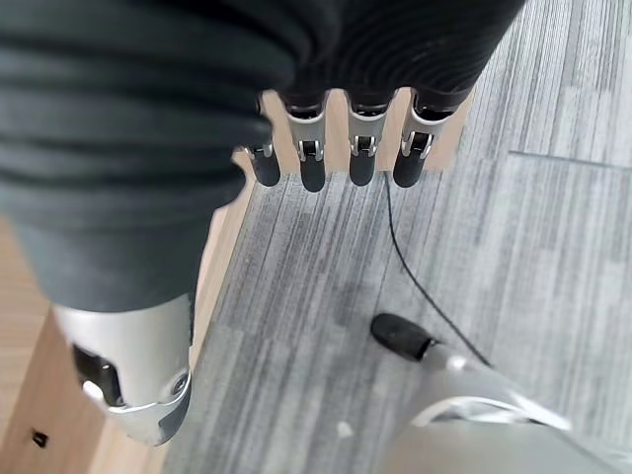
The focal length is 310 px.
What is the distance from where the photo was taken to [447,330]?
0.587 meters

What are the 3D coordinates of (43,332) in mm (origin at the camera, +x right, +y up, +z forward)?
(-561, -178, 688)

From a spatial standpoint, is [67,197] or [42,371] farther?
[42,371]

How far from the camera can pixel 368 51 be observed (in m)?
0.067

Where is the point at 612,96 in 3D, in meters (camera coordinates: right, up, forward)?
(0.615, 0.304, 0.597)

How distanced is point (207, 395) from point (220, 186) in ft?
2.309

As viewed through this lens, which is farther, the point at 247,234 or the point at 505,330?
the point at 247,234

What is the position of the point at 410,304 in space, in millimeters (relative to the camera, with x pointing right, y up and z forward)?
(216, -103, 609)

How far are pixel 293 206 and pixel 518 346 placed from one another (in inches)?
19.96

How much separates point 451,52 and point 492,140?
688 millimetres

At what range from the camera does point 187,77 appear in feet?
0.146

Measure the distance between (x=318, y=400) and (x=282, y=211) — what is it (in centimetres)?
40.0

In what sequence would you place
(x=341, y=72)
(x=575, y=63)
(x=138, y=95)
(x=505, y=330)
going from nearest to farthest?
(x=138, y=95) → (x=341, y=72) → (x=505, y=330) → (x=575, y=63)

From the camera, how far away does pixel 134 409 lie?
8.1 cm

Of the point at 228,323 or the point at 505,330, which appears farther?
the point at 228,323

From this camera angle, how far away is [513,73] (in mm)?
649

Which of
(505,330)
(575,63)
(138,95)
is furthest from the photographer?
(575,63)

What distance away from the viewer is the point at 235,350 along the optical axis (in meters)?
0.668

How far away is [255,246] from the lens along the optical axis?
0.704 meters

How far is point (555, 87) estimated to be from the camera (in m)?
0.625

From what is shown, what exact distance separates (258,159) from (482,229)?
1.920 ft

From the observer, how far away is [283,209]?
0.706 m

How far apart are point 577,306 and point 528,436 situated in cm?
45.1
